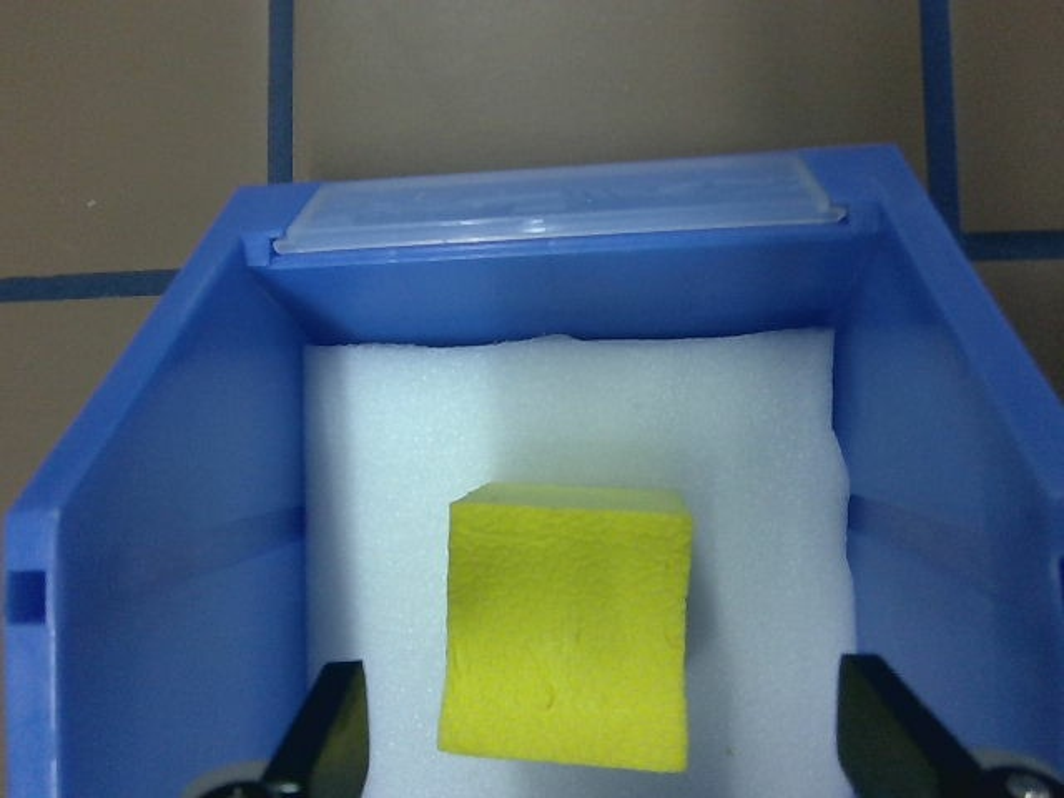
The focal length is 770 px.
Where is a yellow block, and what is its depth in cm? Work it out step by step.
Position in the image: (567, 577)
Endpoints: (448, 620), (683, 632)
Size in the image = √((683 - 448)² + (632 - 620)²) = 235 px
Real size ≈ 5.7 cm
Depth = focal length · real size / size in the image = 770 · 5.7 / 235 = 18.7 cm
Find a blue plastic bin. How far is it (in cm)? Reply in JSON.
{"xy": [157, 664], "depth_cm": 17.9}
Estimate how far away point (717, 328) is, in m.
0.239
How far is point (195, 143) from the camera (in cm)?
29.2
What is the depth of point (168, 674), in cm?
18.3
